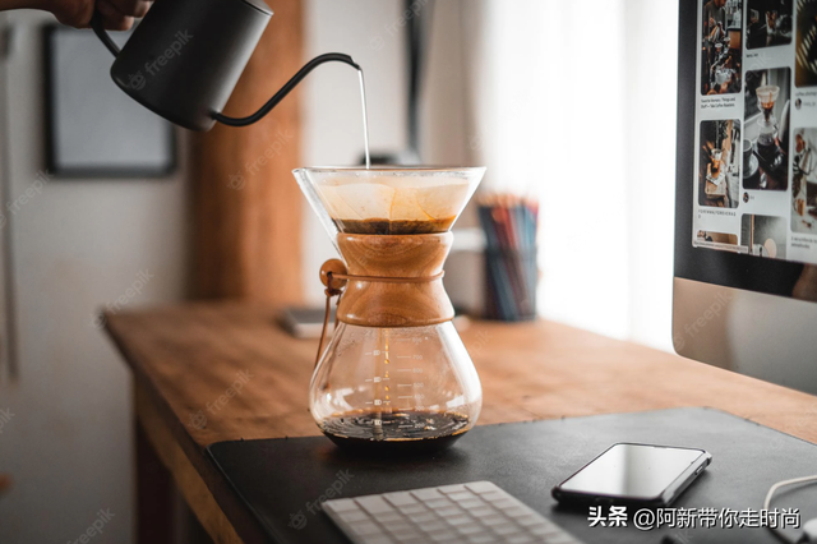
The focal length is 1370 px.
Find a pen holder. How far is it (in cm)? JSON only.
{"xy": [511, 284], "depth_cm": 174.2}
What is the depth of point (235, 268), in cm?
237.8
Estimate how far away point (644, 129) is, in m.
1.798
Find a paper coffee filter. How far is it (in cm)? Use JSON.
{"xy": [395, 198], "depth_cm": 97.9}
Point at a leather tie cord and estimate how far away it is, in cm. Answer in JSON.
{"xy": [369, 279], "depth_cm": 99.9}
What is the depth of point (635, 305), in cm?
187.4
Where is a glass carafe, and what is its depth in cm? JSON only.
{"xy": [392, 309], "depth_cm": 99.6}
